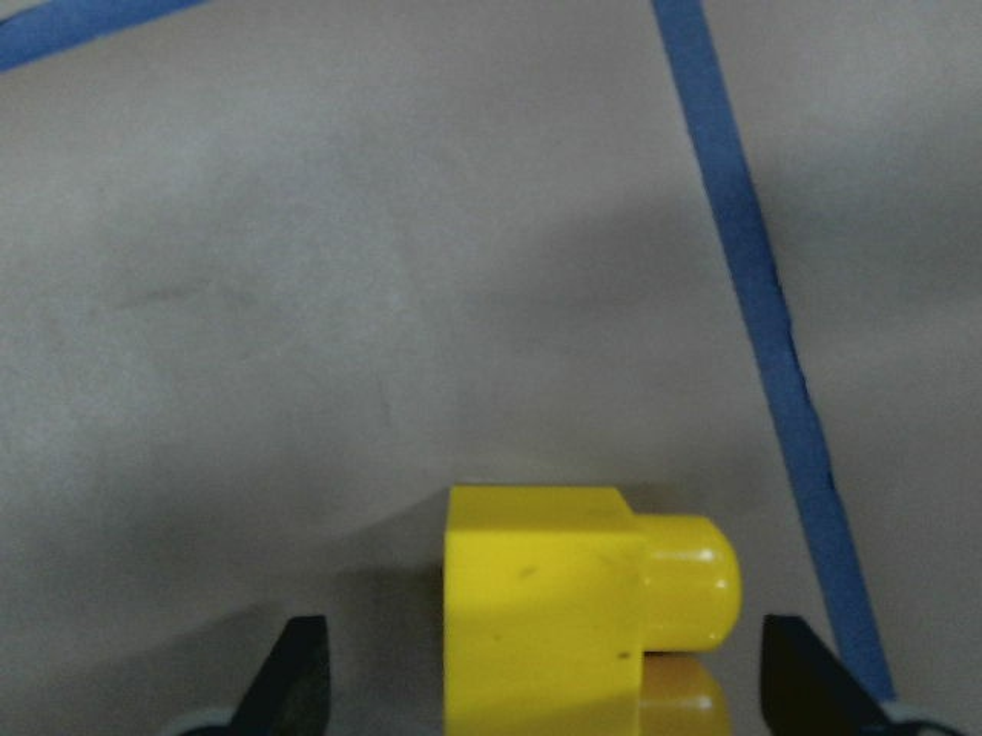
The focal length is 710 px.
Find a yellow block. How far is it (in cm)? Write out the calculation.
Pixel: (562, 615)
Endpoints: (444, 610), (740, 610)
Apparent span = 740 − 444 = 296 px
Real span ≈ 5.9 cm
Depth = focal length × real span / apparent span = 710 × 5.9 / 296 = 14.2 cm
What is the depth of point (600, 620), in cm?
13.3
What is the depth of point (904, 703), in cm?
17.1
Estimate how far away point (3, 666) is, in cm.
16.7
